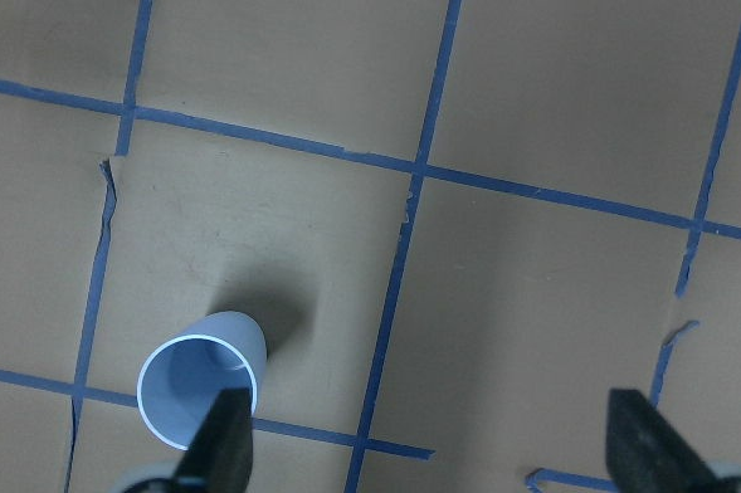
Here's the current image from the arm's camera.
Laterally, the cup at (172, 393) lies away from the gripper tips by 16 cm left.
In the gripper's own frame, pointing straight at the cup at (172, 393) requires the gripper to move down.
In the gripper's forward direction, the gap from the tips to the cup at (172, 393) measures 25 cm.
